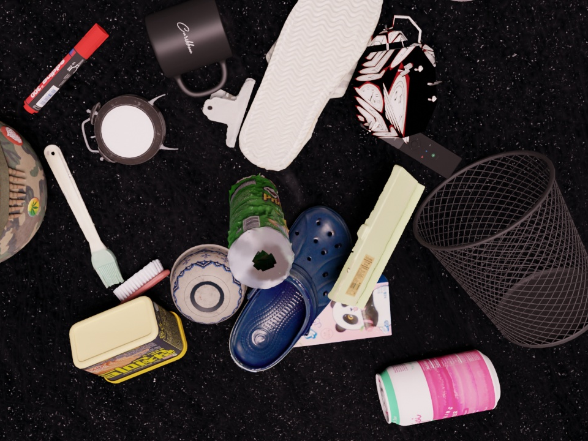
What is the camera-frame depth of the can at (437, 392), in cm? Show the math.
Edge pixels: (379, 399), (497, 377)
Actual span across the line of sight ≈ 18.1 cm
Span in the image = √((497 - 379)² + (399 - 377)²) = 120 px
Focal length ≈ 560 px
Depth = focal length · actual span / span in the image = 560 · 18.1 / 120 = 84.5 cm
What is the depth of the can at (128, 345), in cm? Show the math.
Edge pixels: (72, 361), (180, 318)
Actual span across the line of sight ≈ 16.3 cm
Span in the image = √((180 - 72)² + (361 - 318)²) = 116 px
Depth = focal length · actual span / span in the image = 560 · 16.3 / 116 = 78.7 cm
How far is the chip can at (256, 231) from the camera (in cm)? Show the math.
Edge pixels: (242, 178), (268, 289)
Actual span across the line of sight ≈ 14.0 cm
Span in the image = √((268 - 242)² + (289 - 178)²) = 114 px
Depth = focal length · actual span / span in the image = 560 · 14.0 / 114 = 68.8 cm
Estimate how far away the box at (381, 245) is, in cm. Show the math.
Edge pixels: (410, 173), (343, 303)
Actual span across the line of sight ≈ 19.3 cm
Span in the image = √((410 - 343)² + (303 - 173)²) = 146 px
Depth = focal length · actual span / span in the image = 560 · 19.3 / 146 = 74.0 cm
